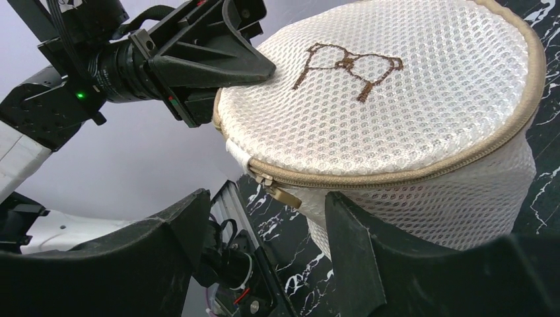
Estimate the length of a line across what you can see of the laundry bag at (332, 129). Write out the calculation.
Actual size ≈ 12.9 cm
Edges: (224, 136), (532, 118)
Size in the image = sqrt((532 - 224)^2 + (136 - 118)^2) = 309 px
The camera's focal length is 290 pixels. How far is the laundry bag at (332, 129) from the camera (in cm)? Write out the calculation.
Depth = focal length * actual size / size in the image = 290 * 12.9 / 309 = 12.1 cm
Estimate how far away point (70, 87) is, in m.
0.245
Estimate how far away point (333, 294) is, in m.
0.367
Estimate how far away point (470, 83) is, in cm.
11.6
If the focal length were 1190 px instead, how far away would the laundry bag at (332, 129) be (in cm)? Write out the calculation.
Depth = focal length * actual size / size in the image = 1190 * 12.9 / 309 = 49.7 cm
